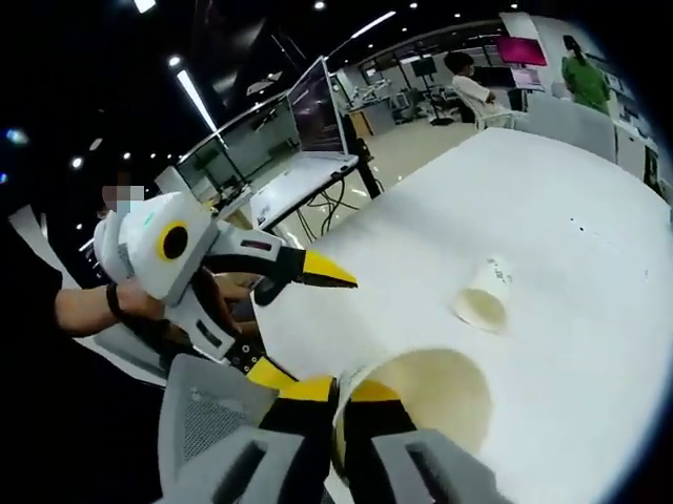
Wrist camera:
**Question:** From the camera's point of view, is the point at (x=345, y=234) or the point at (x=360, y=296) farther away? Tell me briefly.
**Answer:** The point at (x=345, y=234), it's more distant.

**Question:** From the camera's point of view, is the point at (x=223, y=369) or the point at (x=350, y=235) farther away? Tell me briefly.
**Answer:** The point at (x=350, y=235), it's more distant.

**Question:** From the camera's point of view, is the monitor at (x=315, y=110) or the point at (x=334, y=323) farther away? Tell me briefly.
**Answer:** The monitor at (x=315, y=110), it's more distant.

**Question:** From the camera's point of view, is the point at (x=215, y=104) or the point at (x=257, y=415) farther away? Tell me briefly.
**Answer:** The point at (x=215, y=104), it's more distant.

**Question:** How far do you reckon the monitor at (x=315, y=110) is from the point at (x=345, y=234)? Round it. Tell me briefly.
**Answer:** roughly 32 centimetres

